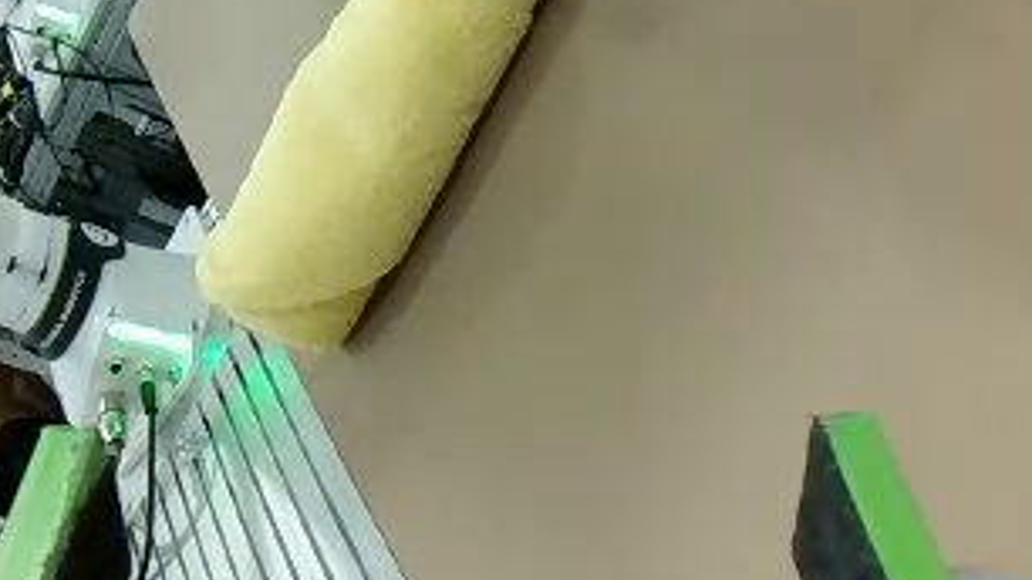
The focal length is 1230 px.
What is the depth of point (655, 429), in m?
0.406
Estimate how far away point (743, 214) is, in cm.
41.3
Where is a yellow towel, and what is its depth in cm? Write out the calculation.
Position in the image: (379, 112)
Edge pixels: (296, 80), (450, 163)
Size in the image = √((450 − 296)² + (163 − 80)²) = 175 px
Actual size ≈ 8.1 cm
Distance = focal length × actual size / size in the image = 1230 × 8.1 / 175 = 56.9 cm
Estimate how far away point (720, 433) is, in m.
0.382
